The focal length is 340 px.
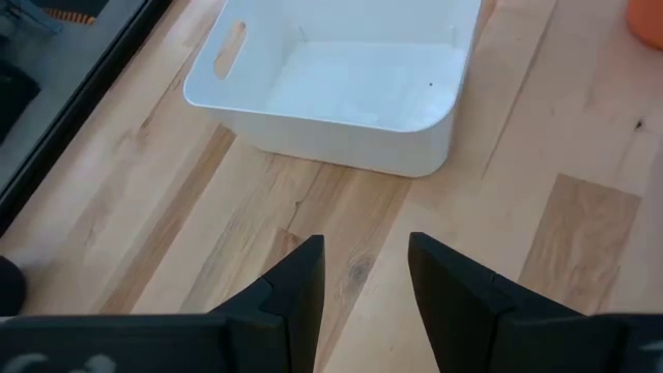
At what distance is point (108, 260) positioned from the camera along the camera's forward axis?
33.2cm

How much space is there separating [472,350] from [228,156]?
1.017ft

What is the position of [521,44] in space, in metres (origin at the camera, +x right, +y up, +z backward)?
(0.165, 0.129, -0.293)

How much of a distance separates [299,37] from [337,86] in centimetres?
8.0

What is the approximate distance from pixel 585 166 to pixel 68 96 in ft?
1.967

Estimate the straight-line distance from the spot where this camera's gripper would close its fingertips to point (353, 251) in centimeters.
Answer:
15.6

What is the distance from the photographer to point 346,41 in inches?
13.10

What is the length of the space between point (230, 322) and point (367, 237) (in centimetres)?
23.3

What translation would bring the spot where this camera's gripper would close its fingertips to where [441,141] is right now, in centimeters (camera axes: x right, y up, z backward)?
(6.0, 5.1, -11.1)

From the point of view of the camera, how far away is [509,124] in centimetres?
26.7

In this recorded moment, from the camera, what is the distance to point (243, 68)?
31.2 cm

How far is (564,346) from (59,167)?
525 millimetres

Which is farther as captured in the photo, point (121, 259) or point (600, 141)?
point (121, 259)

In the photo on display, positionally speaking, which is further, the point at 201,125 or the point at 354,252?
the point at 201,125

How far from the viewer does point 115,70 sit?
18.16 inches

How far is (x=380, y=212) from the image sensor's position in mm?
270

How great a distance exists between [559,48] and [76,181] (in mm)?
520

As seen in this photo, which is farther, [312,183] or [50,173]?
[50,173]

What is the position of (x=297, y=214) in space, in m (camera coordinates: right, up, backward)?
(-0.032, -0.021, -0.290)

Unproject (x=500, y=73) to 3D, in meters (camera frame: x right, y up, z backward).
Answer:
(0.143, 0.101, -0.287)

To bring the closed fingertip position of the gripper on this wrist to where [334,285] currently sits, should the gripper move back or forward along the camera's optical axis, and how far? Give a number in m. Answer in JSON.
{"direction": "forward", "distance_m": 0.146}

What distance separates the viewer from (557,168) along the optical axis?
24.4cm

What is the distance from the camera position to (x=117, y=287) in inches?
12.47

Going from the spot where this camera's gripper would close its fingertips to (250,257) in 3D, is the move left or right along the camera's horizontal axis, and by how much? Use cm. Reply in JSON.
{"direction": "left", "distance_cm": 8.2}

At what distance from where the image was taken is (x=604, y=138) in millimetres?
243
